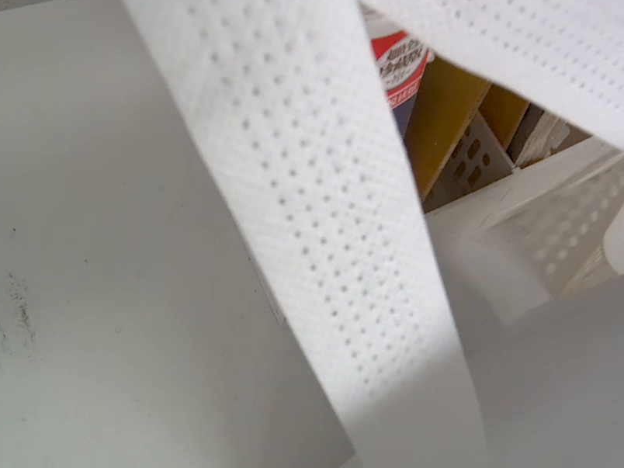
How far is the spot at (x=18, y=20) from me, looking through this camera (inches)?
17.6 in
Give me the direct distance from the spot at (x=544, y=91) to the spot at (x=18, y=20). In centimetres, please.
47.8 cm
